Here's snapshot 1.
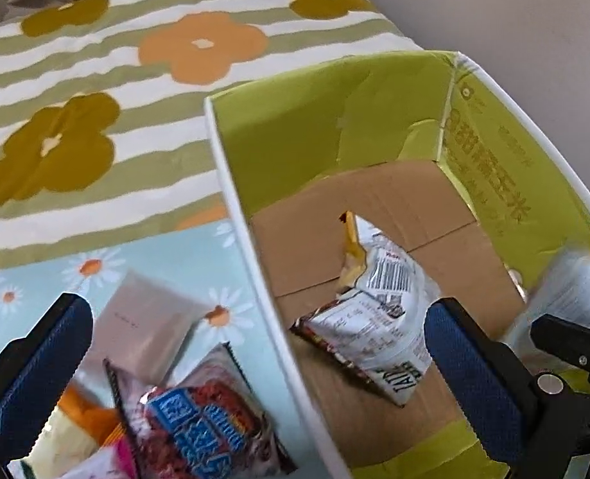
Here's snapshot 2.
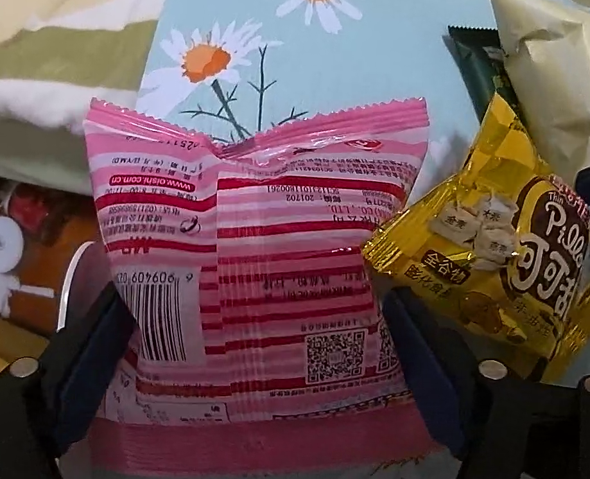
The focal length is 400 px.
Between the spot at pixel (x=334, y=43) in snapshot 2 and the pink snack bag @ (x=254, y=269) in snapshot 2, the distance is 13.1 cm.
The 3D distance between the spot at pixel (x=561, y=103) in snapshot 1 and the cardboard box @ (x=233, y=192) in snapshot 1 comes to 81.7 cm.
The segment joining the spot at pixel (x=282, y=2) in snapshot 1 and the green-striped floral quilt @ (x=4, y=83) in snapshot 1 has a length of 75.4 cm.
